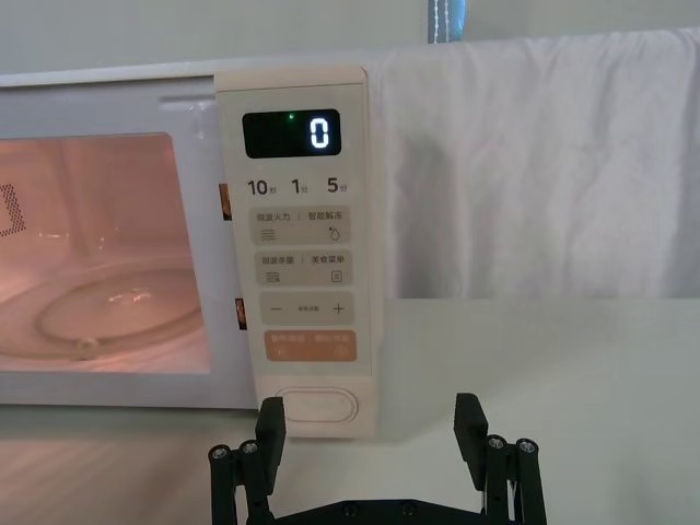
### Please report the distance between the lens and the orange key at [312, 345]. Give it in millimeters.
around 275 mm

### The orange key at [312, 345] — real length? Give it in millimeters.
around 59 mm

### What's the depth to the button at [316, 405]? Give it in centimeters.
around 29.2 cm

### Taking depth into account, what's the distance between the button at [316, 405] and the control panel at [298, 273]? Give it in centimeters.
around 9.6 cm

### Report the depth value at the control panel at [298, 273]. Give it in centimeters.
around 25.9 cm

